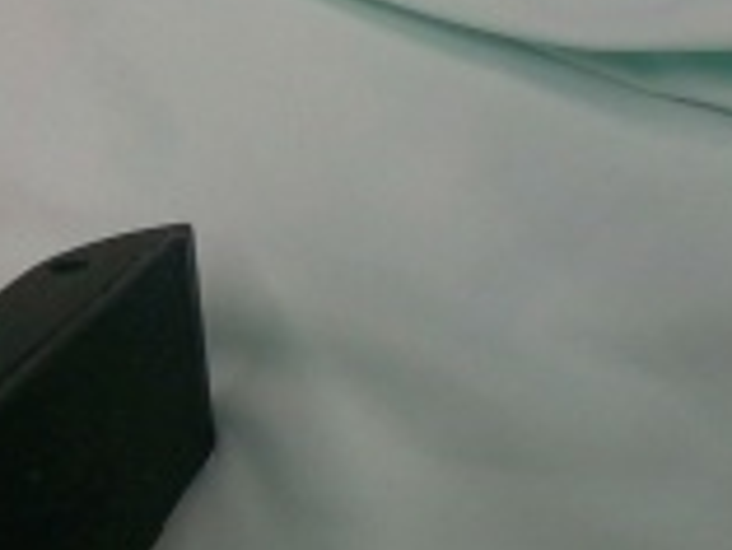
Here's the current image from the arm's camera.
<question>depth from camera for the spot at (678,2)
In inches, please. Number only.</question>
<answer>3.6</answer>
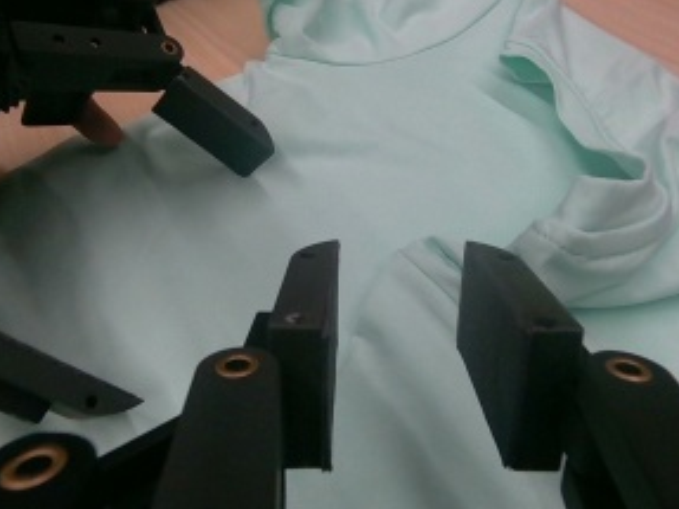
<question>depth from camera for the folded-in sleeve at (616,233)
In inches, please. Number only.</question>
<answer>4.9</answer>
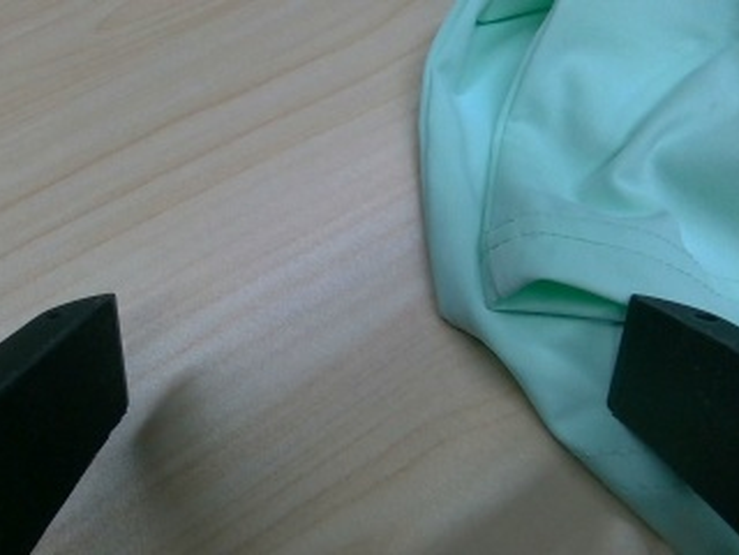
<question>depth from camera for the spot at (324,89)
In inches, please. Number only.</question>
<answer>5.5</answer>
